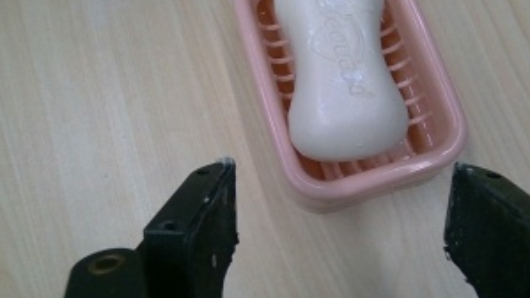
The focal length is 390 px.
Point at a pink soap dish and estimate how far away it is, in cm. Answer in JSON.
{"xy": [332, 185], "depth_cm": 16.1}
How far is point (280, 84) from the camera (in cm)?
17.8
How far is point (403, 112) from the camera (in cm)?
15.8
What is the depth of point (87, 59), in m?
0.21
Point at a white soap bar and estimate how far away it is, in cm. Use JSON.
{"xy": [348, 110], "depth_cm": 15.2}
